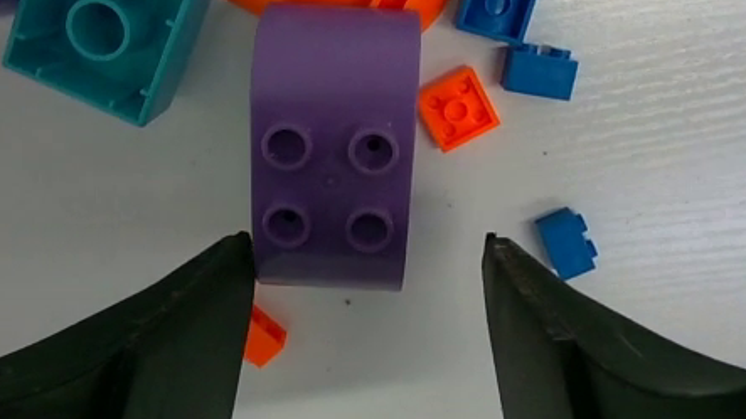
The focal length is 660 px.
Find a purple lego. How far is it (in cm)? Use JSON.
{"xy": [334, 76], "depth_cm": 12.2}
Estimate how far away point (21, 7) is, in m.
0.13
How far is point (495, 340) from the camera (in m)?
0.13
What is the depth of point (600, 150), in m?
0.17
